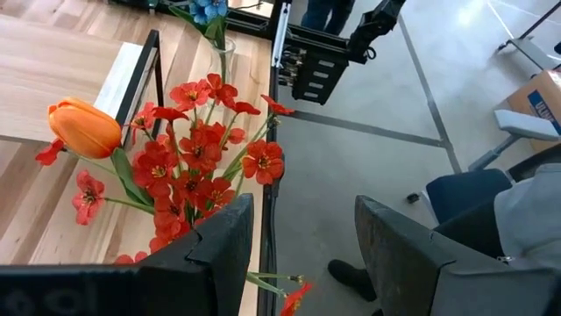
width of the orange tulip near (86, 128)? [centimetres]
3.0 cm, roughly.
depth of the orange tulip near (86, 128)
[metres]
Around 0.179 m.
